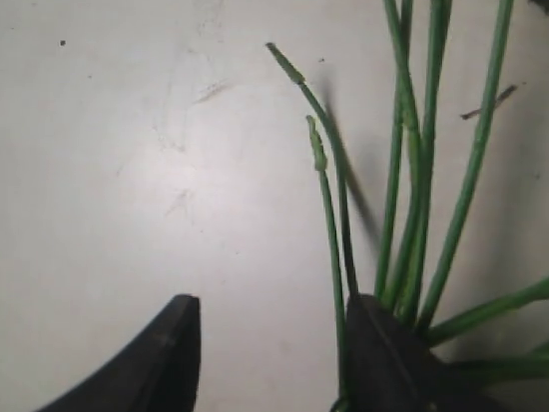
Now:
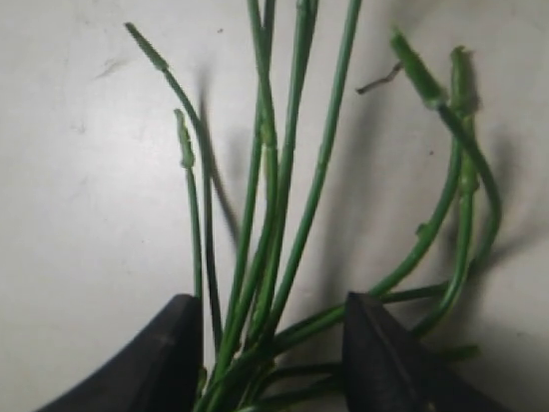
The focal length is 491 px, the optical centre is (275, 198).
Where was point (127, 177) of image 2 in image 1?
[225, 192]
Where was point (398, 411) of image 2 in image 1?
on the gripper
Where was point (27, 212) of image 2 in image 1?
[122, 225]
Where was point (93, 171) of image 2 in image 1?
[191, 186]
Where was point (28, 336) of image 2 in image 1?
[119, 343]
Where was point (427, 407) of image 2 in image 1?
on the gripper
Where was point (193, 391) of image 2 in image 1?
on the gripper
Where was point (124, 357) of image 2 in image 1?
on the gripper
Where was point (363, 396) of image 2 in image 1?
on the gripper
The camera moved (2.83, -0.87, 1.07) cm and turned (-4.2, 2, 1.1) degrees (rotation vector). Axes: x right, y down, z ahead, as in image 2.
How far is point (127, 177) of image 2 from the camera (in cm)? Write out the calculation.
In image 1: (225, 192)
Lens distortion: small
Corrected for the turn = (225, 192) rotated by (4.2, -2, -1.1) degrees = (207, 157)
Disparity in x = 207 - 127 = 80 px
Pixels from centre = 207 - 275 = -68 px
Depth = (focal length * move right - pixels from centre * move ahead) / disparity = (491 * 2.83 - (-68) * 1.07) / 80 = (1389.53 - (-72.76)) / 80 = 1462.29 / 80 = 18.3 cm
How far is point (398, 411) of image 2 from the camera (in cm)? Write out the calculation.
In image 1: it moves with the camera, so can't triangulate
Estimated depth ~ 7.8 cm
